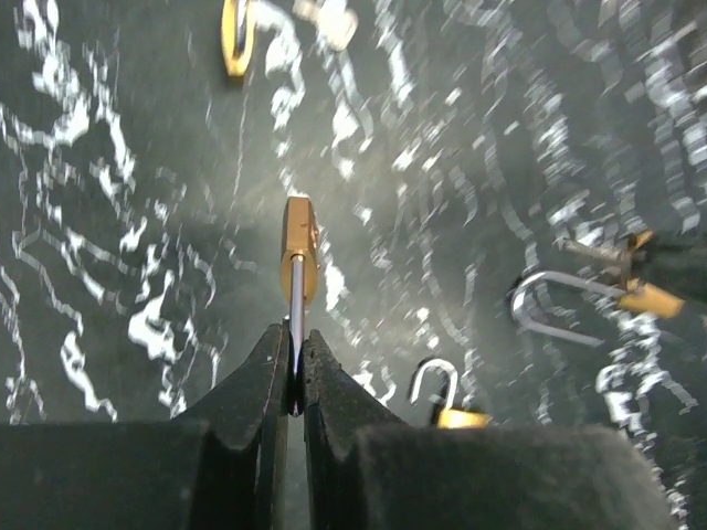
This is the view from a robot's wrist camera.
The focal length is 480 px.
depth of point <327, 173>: 32.3 centimetres
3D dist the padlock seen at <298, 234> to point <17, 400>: 25.4 centimetres
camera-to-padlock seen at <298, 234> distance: 15.9 centimetres
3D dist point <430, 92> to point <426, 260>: 11.6 centimetres
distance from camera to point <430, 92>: 33.7 centimetres
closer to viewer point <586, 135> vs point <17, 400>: point <17, 400>
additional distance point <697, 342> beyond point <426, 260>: 6.6 centimetres
